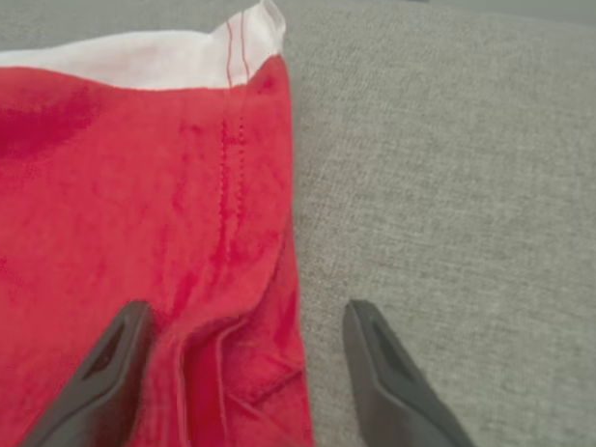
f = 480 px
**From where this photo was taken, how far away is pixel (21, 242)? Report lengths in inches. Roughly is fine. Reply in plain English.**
The z-distance from the camera to pixel (21, 242) is 4in.

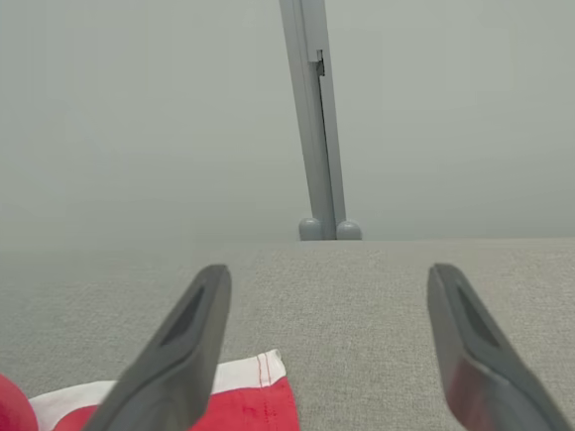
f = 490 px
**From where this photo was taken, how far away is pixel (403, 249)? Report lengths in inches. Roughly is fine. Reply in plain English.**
The z-distance from the camera to pixel (403, 249) is 18in.

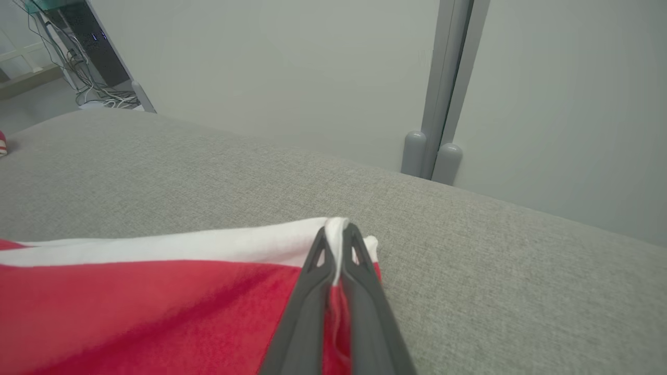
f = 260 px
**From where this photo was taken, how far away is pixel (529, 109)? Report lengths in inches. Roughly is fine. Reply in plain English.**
The z-distance from the camera to pixel (529, 109) is 13in.

